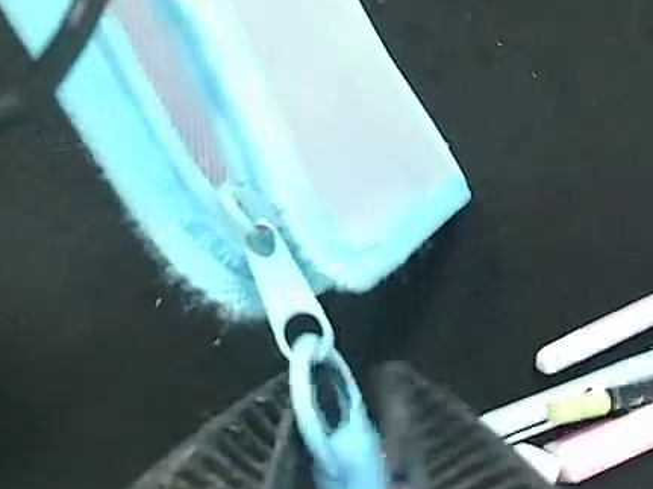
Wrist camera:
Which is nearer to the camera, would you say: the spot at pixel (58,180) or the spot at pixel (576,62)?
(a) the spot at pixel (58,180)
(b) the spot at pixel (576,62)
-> (a) the spot at pixel (58,180)
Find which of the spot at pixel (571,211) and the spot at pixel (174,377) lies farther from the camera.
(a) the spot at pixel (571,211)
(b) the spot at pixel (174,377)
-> (a) the spot at pixel (571,211)
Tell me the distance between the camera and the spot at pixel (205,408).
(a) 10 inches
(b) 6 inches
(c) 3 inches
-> (a) 10 inches
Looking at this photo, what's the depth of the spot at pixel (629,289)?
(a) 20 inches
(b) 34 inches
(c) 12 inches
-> (c) 12 inches
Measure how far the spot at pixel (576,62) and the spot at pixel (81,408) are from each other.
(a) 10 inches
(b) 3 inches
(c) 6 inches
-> (a) 10 inches
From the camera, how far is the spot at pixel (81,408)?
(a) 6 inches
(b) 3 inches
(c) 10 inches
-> (c) 10 inches
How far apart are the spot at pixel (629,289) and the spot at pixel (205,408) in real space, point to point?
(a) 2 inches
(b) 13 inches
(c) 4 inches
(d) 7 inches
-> (d) 7 inches
